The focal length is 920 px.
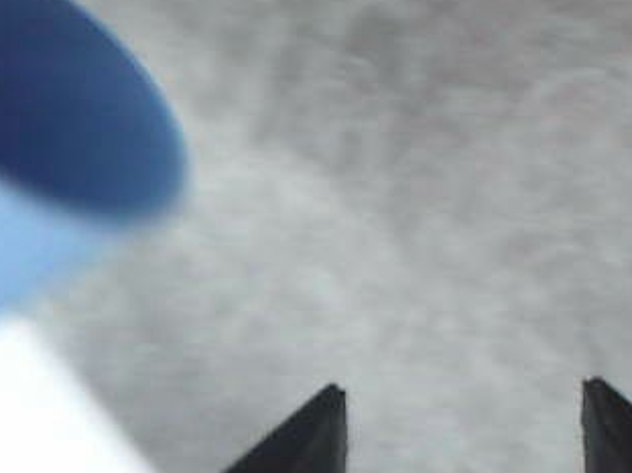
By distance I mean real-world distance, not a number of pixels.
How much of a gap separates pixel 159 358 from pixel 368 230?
0.449ft

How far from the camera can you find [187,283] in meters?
0.436

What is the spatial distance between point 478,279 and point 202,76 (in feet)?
0.612

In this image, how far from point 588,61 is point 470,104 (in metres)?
0.049

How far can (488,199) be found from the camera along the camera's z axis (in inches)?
12.71

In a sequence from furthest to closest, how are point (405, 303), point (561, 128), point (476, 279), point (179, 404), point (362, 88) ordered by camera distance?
point (179, 404) → point (362, 88) → point (405, 303) → point (476, 279) → point (561, 128)

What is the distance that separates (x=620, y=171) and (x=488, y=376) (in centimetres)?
8.5

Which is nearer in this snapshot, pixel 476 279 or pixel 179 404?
pixel 476 279

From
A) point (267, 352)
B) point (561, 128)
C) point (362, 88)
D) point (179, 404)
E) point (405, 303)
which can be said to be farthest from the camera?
point (179, 404)

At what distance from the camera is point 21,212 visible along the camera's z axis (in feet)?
0.584

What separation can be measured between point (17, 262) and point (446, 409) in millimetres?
182

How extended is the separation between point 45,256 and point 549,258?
0.171 m

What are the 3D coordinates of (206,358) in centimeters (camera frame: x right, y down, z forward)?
(-4.7, 5.4, 42.2)

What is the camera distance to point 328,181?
0.379m

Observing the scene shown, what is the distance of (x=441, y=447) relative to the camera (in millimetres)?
328

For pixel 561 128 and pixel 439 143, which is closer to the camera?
pixel 561 128

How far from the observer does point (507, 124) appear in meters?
0.320

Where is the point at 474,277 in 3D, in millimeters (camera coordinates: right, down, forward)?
(56, 15, 324)

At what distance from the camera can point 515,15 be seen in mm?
321

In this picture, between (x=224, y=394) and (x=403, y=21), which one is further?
(x=224, y=394)

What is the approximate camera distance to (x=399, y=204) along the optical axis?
0.351 m

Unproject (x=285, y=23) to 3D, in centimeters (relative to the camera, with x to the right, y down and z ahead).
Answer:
(-1.3, -9.4, 40.6)

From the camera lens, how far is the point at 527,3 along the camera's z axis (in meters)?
0.317
